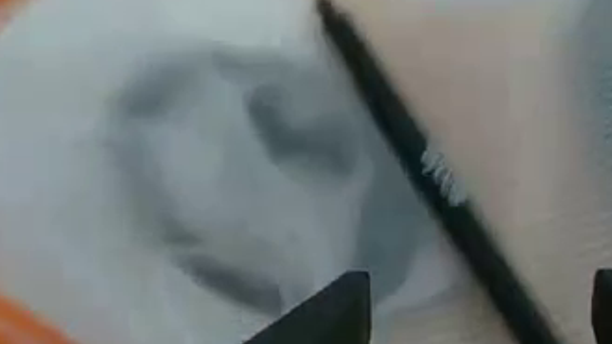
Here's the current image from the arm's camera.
| camera-to-surface at (521,6) distance | 21.4 cm. |
| depth to the surface at (475,129) | 18.4 cm. |
| lens-to-surface at (369,198) distance | 16.8 cm. |
| camera depth of the surface at (175,101) | 18.5 cm. |
| the surface at (324,158) distance from the surface at (21,153) | 8.1 cm. |
| estimated depth of the surface at (324,158) | 17.5 cm. |
| d(the surface at (553,108), the surface at (475,129)) | 2.9 cm. |
